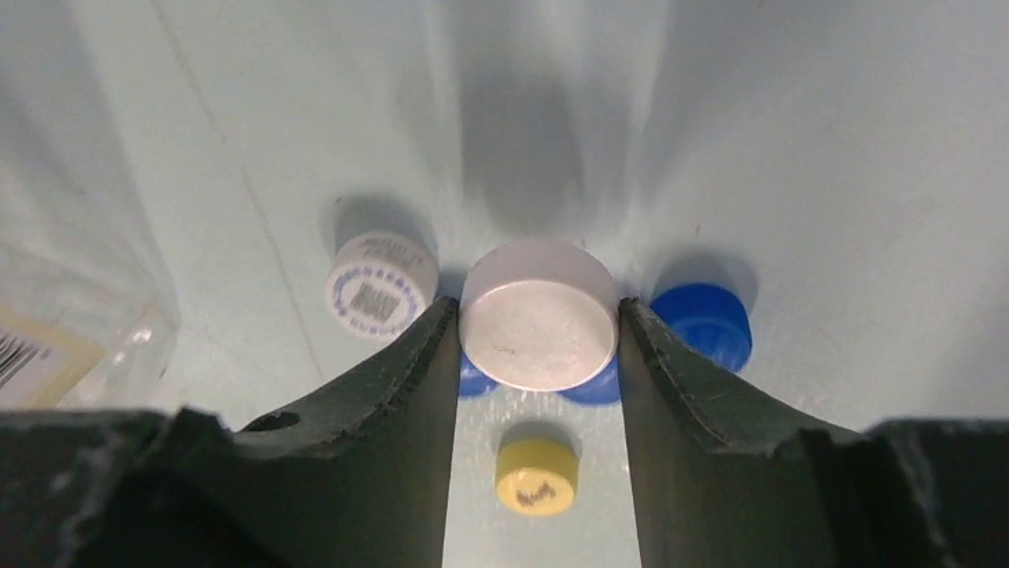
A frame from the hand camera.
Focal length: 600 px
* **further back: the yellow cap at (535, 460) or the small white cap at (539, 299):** the yellow cap
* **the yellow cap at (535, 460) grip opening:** 2.8 cm
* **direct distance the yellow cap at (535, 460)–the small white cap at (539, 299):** 9.5 cm
